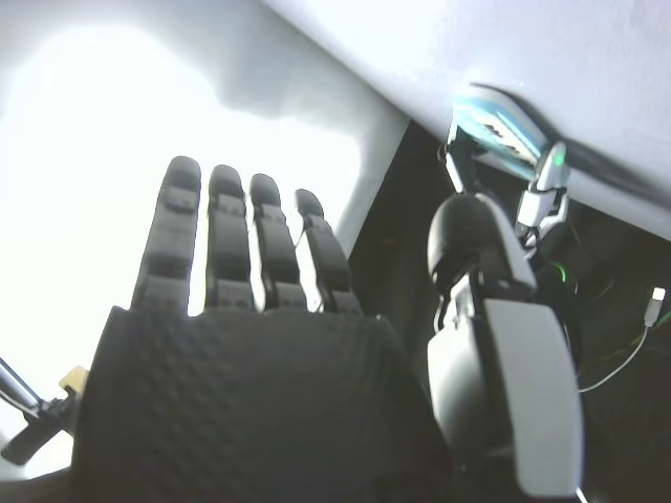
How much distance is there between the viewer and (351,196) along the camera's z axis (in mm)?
765

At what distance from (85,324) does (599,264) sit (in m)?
0.973

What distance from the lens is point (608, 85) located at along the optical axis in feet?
0.716

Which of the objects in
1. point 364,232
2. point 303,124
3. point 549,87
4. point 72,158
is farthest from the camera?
point 364,232

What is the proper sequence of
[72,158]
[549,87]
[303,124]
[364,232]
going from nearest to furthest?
[549,87] → [72,158] → [303,124] → [364,232]

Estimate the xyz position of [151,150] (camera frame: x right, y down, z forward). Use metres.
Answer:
(-0.261, -0.169, 0.461)

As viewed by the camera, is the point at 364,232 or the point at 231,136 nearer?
the point at 231,136

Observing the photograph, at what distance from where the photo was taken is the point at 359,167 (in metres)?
0.730

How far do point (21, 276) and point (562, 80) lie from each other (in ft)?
2.017

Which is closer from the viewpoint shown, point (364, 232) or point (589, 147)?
point (589, 147)

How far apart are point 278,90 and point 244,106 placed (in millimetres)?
59

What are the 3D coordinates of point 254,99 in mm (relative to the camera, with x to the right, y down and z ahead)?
(-136, -263, 512)

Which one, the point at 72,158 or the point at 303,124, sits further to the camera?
the point at 303,124

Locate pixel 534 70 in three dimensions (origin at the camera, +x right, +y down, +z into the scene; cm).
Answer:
(13.9, -15.2, 25.3)

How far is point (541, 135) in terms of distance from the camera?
1.203 feet

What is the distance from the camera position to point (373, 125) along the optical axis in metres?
0.692

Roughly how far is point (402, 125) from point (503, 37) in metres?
0.543

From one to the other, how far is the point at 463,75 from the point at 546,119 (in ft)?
0.300

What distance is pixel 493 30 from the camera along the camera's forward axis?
0.738ft

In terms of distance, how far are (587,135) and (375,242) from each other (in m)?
0.592

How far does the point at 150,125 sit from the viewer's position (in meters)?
0.445

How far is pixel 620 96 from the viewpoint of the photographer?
0.226 metres

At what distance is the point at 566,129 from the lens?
1.099 feet
